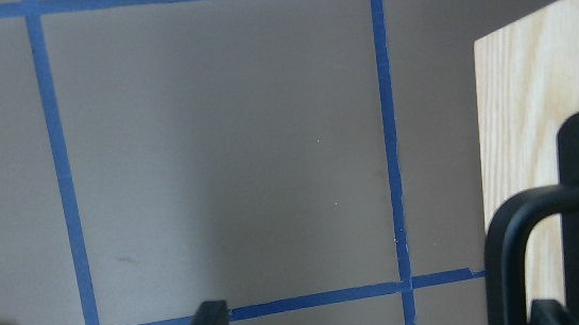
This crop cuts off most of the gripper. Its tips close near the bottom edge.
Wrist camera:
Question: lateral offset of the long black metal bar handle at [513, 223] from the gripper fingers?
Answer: Right 0.038 meters.

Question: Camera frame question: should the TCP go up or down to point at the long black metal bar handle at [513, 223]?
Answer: Up.

